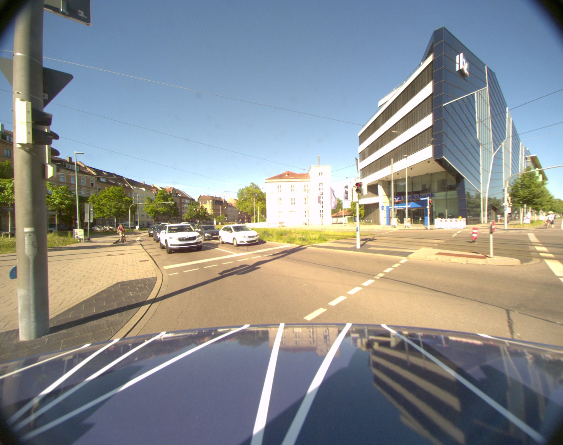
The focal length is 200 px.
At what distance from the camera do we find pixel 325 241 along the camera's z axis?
13041 millimetres

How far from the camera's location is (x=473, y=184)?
27847 mm

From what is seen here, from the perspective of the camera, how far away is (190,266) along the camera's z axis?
8101mm

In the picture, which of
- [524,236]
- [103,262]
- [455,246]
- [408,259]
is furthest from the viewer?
[524,236]

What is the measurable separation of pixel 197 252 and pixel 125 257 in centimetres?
348

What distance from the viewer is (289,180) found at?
175 ft

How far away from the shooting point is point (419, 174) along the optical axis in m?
32.2

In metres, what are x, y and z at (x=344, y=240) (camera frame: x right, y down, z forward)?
(4.42, 1.14, 14.10)

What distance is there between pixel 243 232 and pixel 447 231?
18728 millimetres

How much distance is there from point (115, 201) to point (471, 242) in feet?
197

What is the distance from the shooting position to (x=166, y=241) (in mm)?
10583

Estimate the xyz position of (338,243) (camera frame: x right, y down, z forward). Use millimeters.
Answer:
(3572, 1183, 12603)

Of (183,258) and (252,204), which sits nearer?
(183,258)

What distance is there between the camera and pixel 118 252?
12120 mm

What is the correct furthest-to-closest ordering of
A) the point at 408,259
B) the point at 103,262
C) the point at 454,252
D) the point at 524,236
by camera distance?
the point at 524,236 > the point at 103,262 > the point at 454,252 > the point at 408,259

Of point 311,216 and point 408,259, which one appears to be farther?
point 311,216

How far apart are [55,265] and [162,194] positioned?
6318 cm

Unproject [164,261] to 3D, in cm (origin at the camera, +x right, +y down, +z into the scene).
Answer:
(-555, 174, 930)

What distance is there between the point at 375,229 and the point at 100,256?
83.4ft

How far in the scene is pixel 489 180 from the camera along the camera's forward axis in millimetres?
33915

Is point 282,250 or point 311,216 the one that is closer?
point 282,250

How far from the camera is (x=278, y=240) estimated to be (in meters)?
14.8

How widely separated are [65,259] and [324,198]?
159ft
